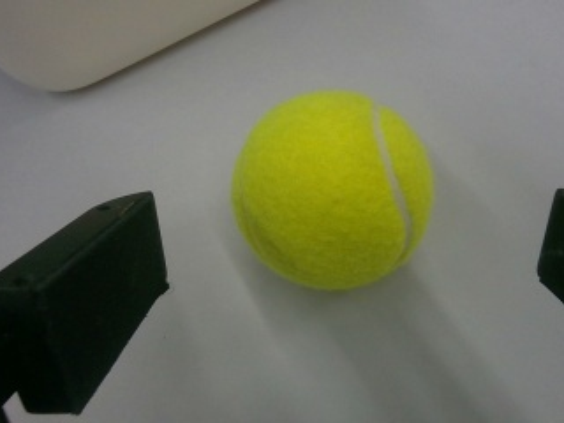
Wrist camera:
### Width across the tennis ball, please.
0.062 m.

### I'm trying to tell which is farther from the camera, the tennis ball or the bin.
The bin.

